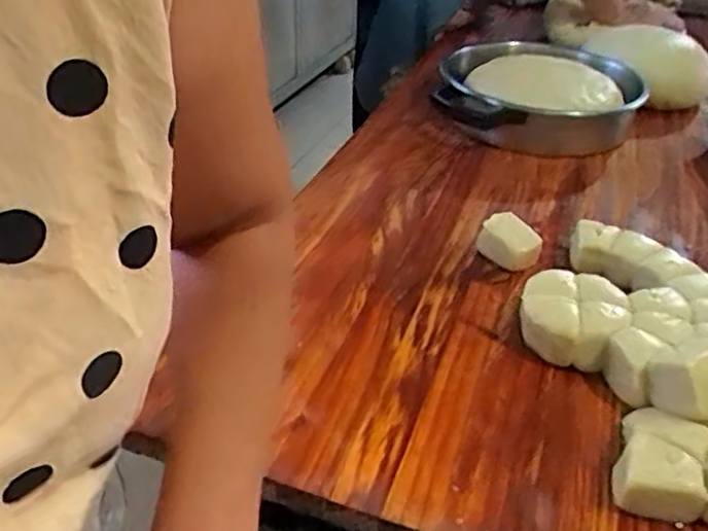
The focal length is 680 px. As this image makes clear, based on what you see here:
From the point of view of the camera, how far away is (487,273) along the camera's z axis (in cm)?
81.4

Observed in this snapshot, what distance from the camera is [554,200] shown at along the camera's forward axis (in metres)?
0.908

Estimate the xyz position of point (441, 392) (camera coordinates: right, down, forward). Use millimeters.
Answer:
(80, 116, 622)

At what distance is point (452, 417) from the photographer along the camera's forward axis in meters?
0.596

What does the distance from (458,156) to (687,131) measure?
0.371 meters

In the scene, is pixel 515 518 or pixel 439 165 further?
pixel 439 165

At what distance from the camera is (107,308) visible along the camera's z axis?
253mm

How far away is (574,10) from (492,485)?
1193 mm

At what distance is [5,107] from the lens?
0.202 metres

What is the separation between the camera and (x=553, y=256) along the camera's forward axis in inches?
32.49

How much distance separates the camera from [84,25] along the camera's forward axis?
0.211 m

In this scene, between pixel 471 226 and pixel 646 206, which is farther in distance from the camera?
pixel 646 206

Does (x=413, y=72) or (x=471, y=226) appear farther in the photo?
(x=413, y=72)

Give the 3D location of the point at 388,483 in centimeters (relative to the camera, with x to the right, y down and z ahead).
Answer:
(2.7, 17.1, 53.5)

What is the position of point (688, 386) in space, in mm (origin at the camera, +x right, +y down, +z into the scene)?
(277, 100, 565)

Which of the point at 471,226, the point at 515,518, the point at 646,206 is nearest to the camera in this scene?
the point at 515,518

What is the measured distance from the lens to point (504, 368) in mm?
638

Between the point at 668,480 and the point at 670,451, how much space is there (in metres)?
0.023

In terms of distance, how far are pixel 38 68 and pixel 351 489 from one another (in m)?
0.408

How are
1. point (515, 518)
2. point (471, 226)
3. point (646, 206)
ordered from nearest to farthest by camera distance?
point (515, 518)
point (471, 226)
point (646, 206)

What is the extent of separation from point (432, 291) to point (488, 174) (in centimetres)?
31.0

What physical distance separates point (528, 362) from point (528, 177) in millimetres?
402

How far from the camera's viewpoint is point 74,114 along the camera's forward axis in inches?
8.59
